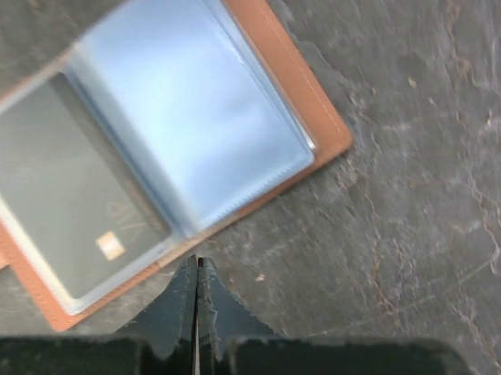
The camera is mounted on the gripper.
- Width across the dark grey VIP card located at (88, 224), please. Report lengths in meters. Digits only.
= 0.060
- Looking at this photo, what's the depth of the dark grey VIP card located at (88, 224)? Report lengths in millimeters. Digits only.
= 174
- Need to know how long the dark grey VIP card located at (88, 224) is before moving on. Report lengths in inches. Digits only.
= 3.4
